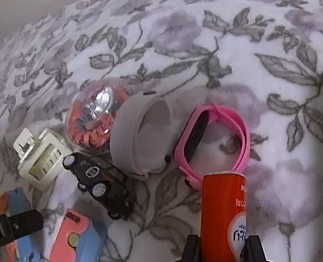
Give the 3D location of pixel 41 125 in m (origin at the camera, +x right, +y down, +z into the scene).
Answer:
(-0.142, -0.012, 0.278)

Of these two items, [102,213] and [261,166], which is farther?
[102,213]

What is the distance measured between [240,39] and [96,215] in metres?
0.206

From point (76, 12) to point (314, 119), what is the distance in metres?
0.479

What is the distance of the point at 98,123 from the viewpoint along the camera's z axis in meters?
0.211

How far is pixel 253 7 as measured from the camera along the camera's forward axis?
0.838 ft

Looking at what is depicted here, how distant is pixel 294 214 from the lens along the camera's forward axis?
134 millimetres

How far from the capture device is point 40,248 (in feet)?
0.657

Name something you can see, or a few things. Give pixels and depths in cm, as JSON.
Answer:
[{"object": "smooth orange tube", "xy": [223, 232], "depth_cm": 9.9}]

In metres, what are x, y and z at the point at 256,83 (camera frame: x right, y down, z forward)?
(0.076, -0.041, 0.198)

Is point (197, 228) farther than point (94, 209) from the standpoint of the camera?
No

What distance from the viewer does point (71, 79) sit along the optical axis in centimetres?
31.4

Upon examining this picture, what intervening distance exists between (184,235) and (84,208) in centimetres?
9.2

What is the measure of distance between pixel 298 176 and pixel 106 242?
147 mm

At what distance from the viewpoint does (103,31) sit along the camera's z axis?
0.352 metres

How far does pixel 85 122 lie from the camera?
214 millimetres

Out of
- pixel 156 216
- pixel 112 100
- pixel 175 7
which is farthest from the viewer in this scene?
pixel 175 7

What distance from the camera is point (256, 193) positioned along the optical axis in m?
0.152
